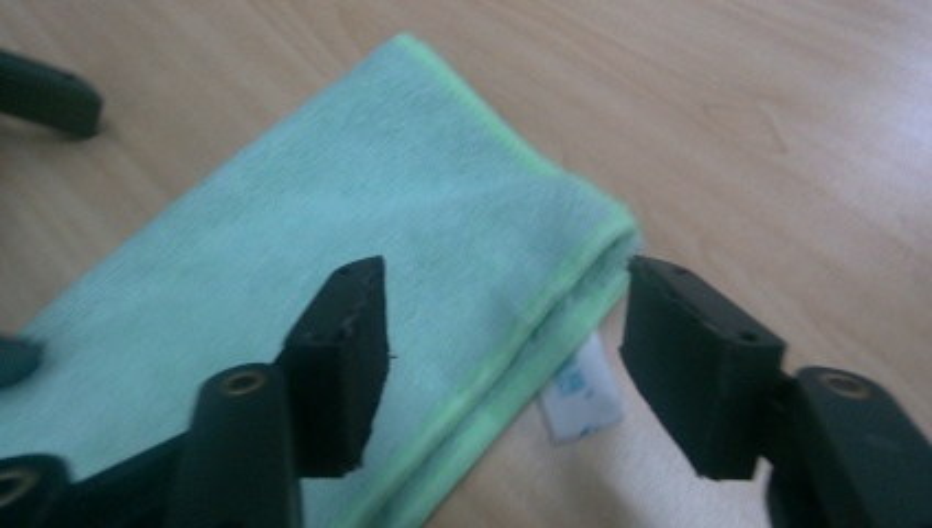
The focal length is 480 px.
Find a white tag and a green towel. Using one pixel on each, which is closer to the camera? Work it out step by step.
White tag: pixel (581, 397), depth ≈ 13.1 cm
Green towel: pixel (392, 172), depth ≈ 15.8 cm
Depths: 13.1 < 15.8
Closer: white tag
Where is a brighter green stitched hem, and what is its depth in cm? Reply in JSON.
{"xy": [535, 161], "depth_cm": 15.8}
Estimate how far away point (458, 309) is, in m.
0.14
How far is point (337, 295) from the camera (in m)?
0.08
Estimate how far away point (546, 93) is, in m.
0.18
